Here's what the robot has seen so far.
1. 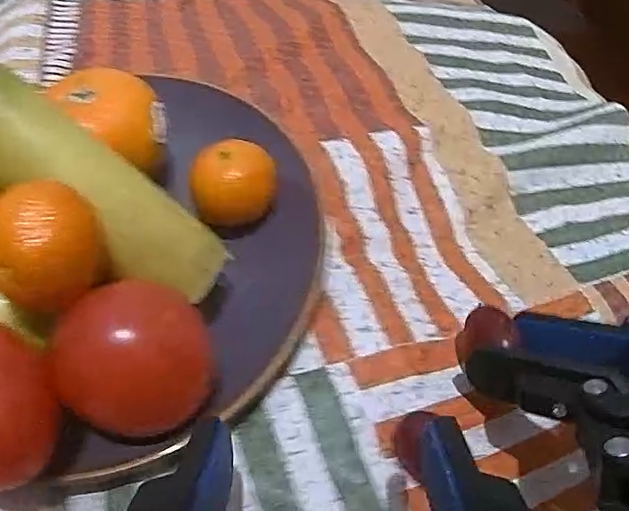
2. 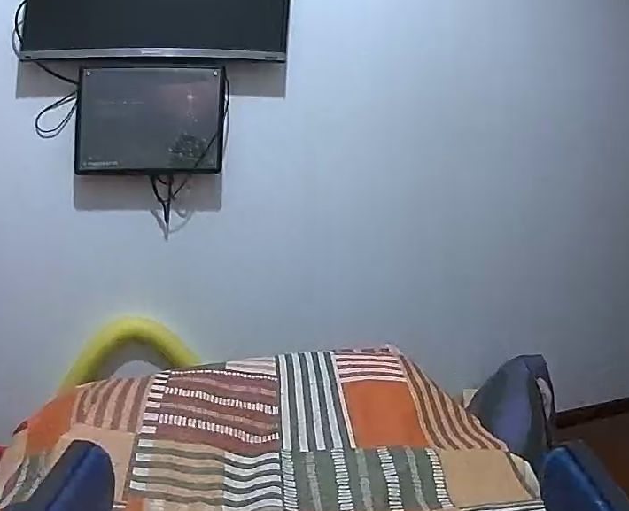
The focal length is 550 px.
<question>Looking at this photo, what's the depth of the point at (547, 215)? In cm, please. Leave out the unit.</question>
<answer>180.9</answer>
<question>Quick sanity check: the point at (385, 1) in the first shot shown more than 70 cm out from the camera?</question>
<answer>Nope.</answer>
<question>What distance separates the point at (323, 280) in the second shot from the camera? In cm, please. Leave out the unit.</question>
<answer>161.9</answer>
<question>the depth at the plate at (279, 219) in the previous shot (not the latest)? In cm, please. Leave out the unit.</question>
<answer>20.9</answer>
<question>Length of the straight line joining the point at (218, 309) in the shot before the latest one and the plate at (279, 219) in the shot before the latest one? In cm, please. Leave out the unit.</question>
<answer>4.3</answer>
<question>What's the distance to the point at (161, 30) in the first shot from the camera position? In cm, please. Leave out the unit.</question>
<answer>30.8</answer>
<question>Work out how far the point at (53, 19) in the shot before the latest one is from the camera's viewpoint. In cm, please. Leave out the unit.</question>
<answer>29.5</answer>
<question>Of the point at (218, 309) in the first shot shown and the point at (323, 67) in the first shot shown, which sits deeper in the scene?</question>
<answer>point at (323, 67) in the first shot shown</answer>
